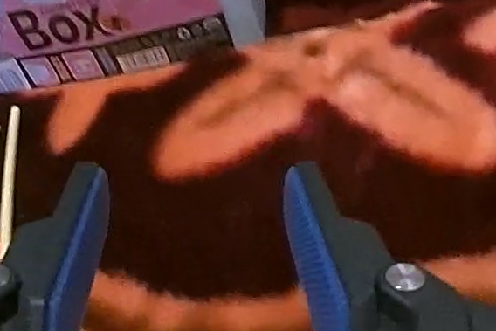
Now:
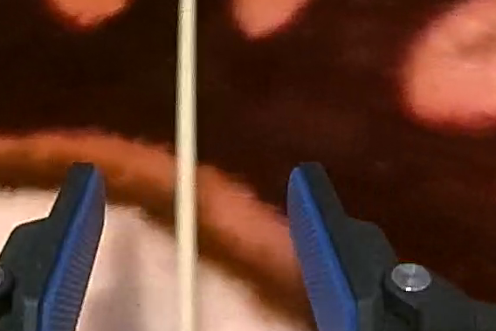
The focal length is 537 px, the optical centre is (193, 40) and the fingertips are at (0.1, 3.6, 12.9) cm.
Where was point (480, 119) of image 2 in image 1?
[213, 170]
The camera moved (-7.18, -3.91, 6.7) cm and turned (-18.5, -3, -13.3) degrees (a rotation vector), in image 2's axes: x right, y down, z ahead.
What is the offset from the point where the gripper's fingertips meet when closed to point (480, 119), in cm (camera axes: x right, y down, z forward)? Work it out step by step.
Same point in image 1: (213, 170)
Lens distortion: too large to triangulate
Estimated depth ≈ 14.3 cm
Right of the camera ≈ 8.6 cm
Down from the camera ≈ 2.4 cm
Offset = (right, down, depth) - fingertips = (8.6, 2.4, 14.3) - (0.1, 3.6, 12.9) = (8.5, -1.2, 1.4) cm
Between the fingers? no
